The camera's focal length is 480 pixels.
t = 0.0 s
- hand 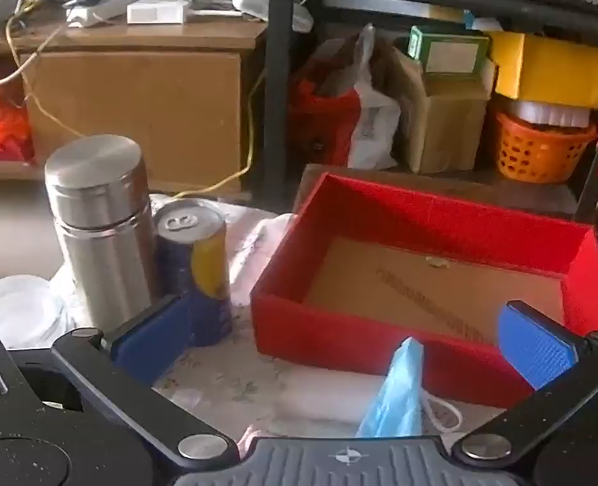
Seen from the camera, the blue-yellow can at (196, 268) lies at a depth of 33.2 cm.
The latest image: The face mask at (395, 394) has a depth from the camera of 27.9 cm.
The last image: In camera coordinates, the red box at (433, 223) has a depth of 46.6 cm.
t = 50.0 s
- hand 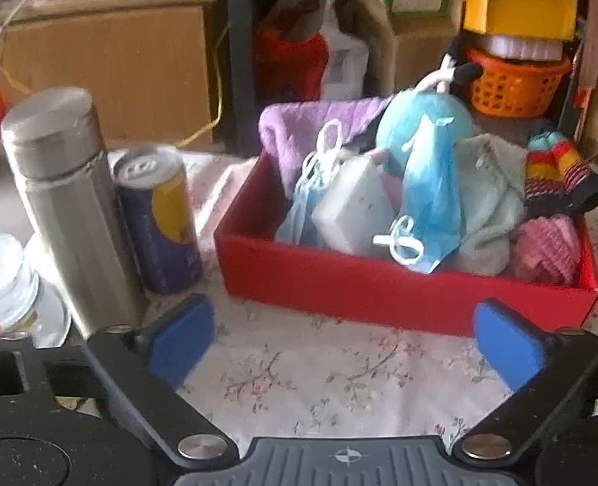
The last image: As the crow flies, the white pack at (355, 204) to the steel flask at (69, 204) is 18.5 cm.
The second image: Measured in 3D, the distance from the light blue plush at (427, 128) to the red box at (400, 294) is 11.7 cm.
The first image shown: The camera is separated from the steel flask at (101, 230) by 26.1 cm.
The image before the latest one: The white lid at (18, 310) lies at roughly 23.5 cm from the camera.
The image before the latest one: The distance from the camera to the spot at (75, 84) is 72.0 cm.
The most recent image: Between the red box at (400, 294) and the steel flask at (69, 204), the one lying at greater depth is the red box.
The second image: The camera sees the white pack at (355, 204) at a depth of 31.8 cm.
